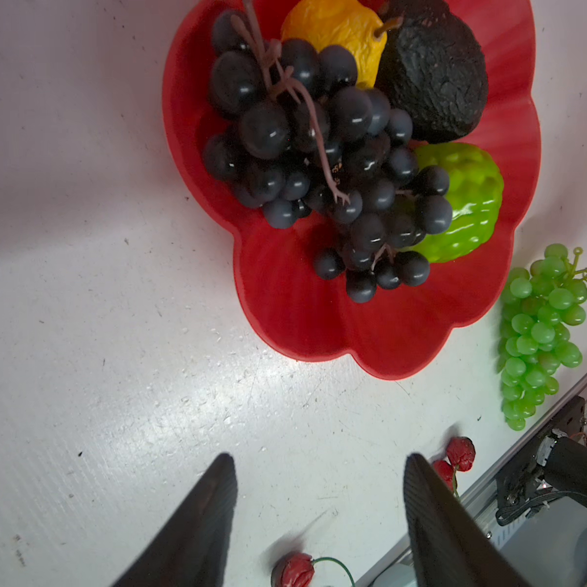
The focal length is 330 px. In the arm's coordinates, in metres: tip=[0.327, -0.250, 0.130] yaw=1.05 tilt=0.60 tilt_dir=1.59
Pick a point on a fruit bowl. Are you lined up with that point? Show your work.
Fruit bowl: at (393, 333)
Going straight down, the gripper lands at: (212, 349)
Offset right in the image: about 0.111 m
Offset up in the image: about 0.002 m
Image right, in the arm's axes = (cos(yaw), sin(yaw)) = (cos(1.05), sin(1.05)) = (0.498, 0.867)
Image up, in the arm's axes = (-sin(yaw), cos(yaw)) = (-0.867, 0.498)
Move = offset right * image right + offset up * image up = 0.111 * (0.498, 0.867) + 0.002 * (-0.867, 0.498) = (0.054, 0.097) m
Target = tip + move = (0.327, -0.250) + (0.054, 0.097) = (0.381, -0.153) m
Length of the move = sqrt(0.054^2 + 0.097^2) = 0.111 m
Lined up (within 0.02 m)? 0.111 >= 0.02, so no
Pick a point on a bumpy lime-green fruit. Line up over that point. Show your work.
Bumpy lime-green fruit: at (474, 196)
Going straight down, the gripper lands at: (212, 349)
Offset right in the image: about 0.129 m
Offset up in the image: about 0.083 m
Image right, in the arm's axes = (cos(yaw), sin(yaw)) = (cos(1.05), sin(1.05)) = (0.498, 0.867)
Image up, in the arm's axes = (-sin(yaw), cos(yaw)) = (-0.867, 0.498)
Move = offset right * image right + offset up * image up = 0.129 * (0.498, 0.867) + 0.083 * (-0.867, 0.498) = (-0.008, 0.153) m
Target = tip + move = (0.327, -0.250) + (-0.008, 0.153) = (0.319, -0.097) m
Length of the move = sqrt((-0.008)^2 + 0.153^2) = 0.153 m
Lined up before the move (within 0.02 m)? 0.153 >= 0.02, so no
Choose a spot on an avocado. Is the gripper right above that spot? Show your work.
Avocado: at (432, 80)
Going straight down, the gripper lands at: (212, 349)
Offset right in the image: about 0.112 m
Offset up in the image: about 0.141 m
Image right, in the arm's axes = (cos(yaw), sin(yaw)) = (cos(1.05), sin(1.05)) = (0.498, 0.867)
Image up, in the arm's axes = (-sin(yaw), cos(yaw)) = (-0.867, 0.498)
Move = offset right * image right + offset up * image up = 0.112 * (0.498, 0.867) + 0.141 * (-0.867, 0.498) = (-0.066, 0.167) m
Target = tip + move = (0.327, -0.250) + (-0.066, 0.167) = (0.261, -0.083) m
Length of the move = sqrt((-0.066)^2 + 0.167^2) = 0.180 m
Lined up (within 0.02 m)? 0.180 >= 0.02, so no
